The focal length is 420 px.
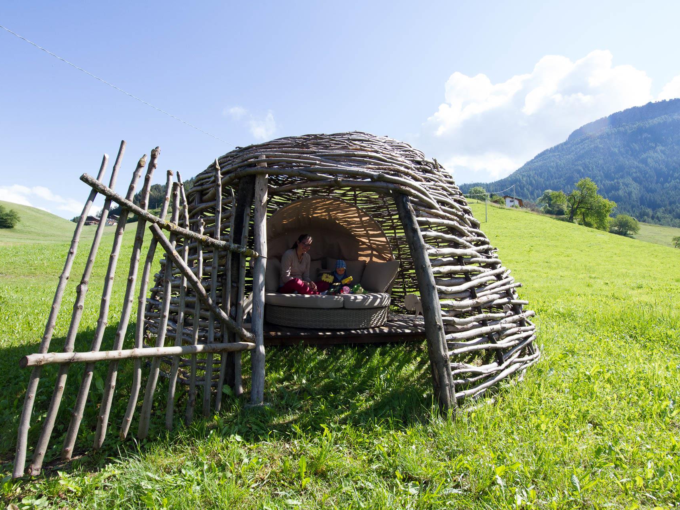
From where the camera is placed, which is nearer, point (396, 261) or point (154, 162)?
point (154, 162)

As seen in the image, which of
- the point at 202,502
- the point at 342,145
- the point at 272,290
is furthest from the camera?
the point at 272,290

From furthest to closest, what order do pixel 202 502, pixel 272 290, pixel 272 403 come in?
pixel 272 290 > pixel 272 403 > pixel 202 502

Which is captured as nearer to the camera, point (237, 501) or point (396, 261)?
point (237, 501)

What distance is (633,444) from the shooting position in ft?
10.2

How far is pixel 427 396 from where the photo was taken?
377cm

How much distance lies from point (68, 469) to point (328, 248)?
17.3ft

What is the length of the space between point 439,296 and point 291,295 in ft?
6.30

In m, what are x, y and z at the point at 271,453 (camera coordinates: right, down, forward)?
(-0.48, 1.40, 2.97)

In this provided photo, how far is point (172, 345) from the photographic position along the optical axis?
16.8ft

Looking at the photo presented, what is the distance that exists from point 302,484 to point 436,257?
3115 mm

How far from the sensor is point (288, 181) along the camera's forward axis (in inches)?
225

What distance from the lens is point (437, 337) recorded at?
3.65 meters

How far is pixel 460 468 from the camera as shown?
2.73 m

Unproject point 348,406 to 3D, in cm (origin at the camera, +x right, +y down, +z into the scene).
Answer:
(7, 134, 373)

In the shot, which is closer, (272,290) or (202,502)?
(202,502)

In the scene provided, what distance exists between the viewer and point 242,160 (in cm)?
420

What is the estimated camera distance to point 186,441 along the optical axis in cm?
306

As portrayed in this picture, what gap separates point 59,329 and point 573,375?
6645 mm

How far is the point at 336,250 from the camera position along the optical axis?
7551mm

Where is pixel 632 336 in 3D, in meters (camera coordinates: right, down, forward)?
(4.39, 1.22, 6.29)

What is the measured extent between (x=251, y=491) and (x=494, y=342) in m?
2.75

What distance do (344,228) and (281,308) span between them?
2620 mm
